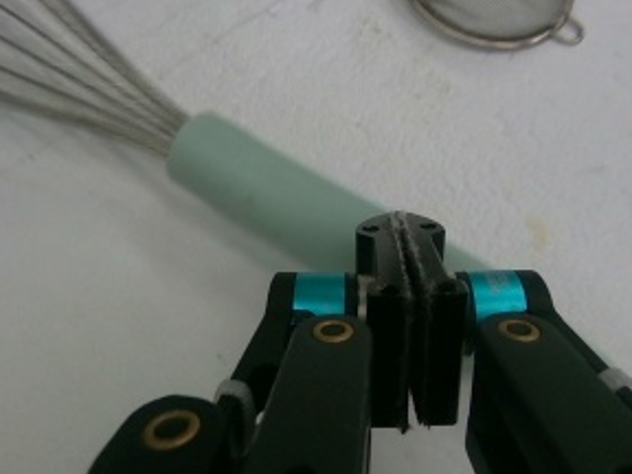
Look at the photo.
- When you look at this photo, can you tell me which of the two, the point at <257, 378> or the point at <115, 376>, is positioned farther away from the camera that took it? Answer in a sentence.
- Measured from the camera, the farther of the point at <257, 378> and the point at <115, 376> is the point at <115, 376>.
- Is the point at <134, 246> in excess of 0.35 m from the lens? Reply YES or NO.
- NO
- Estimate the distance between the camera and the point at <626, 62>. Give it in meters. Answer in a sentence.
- The depth of the point at <626, 62> is 0.165 m.
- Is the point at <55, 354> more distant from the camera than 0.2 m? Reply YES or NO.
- NO
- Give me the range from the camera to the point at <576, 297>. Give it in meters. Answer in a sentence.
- From the viewpoint of this photo, the point at <576, 297> is 0.131 m away.
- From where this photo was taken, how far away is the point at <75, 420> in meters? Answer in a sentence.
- Seen from the camera, the point at <75, 420> lies at a depth of 0.122 m.
